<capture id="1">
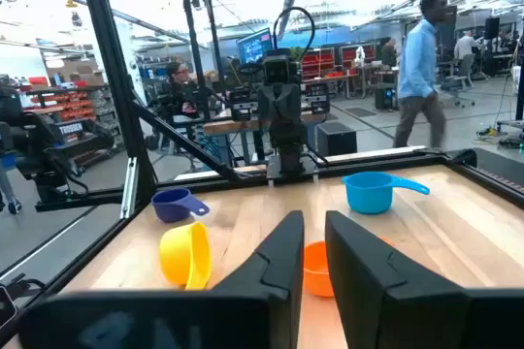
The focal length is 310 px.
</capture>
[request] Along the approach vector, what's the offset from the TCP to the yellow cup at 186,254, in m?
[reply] about 0.24 meters
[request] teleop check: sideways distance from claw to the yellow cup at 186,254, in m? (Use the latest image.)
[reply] left: 0.14 meters
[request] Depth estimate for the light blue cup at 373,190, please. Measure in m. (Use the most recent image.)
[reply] about 0.54 meters
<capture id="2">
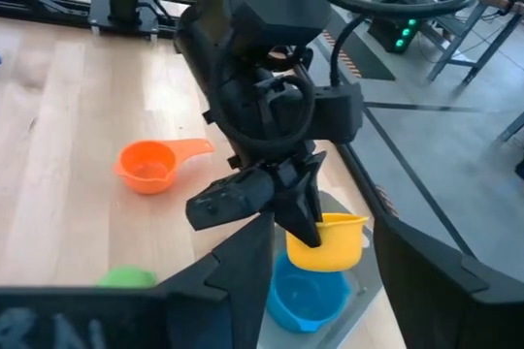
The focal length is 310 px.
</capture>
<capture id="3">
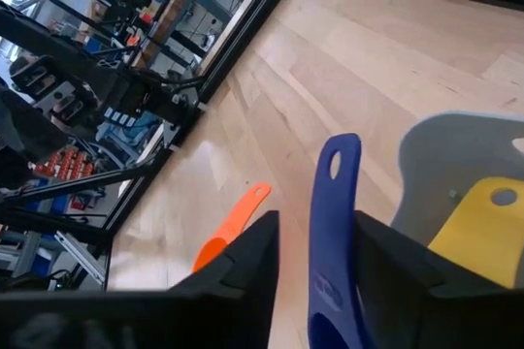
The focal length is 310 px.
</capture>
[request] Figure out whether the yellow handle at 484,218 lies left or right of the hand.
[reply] right
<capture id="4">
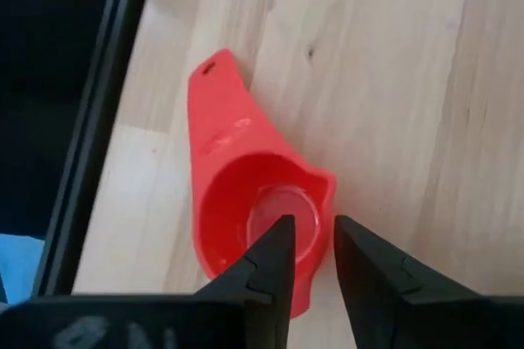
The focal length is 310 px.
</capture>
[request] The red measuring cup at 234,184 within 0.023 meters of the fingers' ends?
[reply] no
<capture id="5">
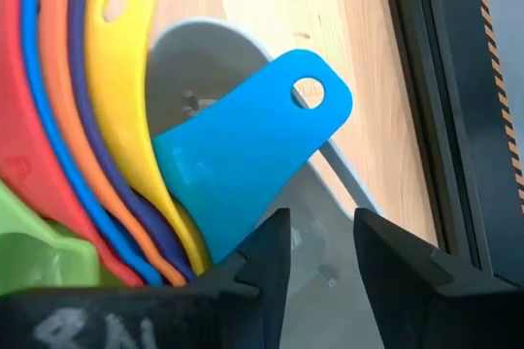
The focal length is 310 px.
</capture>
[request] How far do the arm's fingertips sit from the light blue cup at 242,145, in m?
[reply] about 0.04 meters
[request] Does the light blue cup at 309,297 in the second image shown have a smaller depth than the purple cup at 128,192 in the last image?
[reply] no
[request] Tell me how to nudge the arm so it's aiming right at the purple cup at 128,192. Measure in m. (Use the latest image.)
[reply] left: 0.06 meters / up: 0.02 meters
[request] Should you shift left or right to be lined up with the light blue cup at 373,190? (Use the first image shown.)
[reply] right
